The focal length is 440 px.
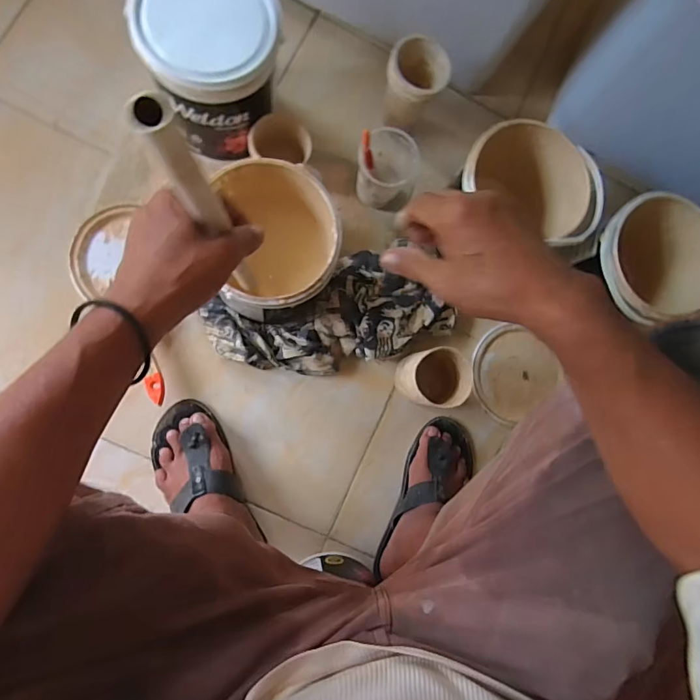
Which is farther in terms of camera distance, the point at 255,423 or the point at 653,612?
the point at 255,423

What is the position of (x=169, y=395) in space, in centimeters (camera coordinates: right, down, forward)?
(-27.7, 7.0, 67.4)

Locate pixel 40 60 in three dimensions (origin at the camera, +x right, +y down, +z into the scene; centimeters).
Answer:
(-49.6, -46.4, 70.4)

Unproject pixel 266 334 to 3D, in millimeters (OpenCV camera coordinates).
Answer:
(-128, -25, 680)

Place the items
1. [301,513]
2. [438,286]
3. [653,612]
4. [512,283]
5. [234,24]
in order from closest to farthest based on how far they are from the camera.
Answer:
[512,283] < [438,286] < [653,612] < [234,24] < [301,513]

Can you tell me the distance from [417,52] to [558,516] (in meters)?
0.655

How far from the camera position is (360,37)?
786 mm

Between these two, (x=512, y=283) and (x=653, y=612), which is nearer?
(x=512, y=283)

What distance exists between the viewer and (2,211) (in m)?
0.701

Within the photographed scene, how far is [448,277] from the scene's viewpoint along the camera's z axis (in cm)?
31.5

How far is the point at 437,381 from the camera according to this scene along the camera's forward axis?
0.698 m

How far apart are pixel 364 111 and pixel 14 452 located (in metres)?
0.779

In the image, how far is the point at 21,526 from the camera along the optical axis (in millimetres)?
242

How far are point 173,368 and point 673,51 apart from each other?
0.848 meters

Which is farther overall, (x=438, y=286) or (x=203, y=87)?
(x=203, y=87)

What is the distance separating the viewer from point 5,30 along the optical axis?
2.275 feet

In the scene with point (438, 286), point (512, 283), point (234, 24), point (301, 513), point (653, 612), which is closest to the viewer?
point (512, 283)

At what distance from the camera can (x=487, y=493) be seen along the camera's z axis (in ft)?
1.425

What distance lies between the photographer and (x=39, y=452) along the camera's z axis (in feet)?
0.817

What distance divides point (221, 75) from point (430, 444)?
1.944 ft

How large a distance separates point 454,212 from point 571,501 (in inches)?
10.47

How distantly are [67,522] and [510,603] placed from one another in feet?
1.168

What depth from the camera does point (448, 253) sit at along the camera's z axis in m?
0.310
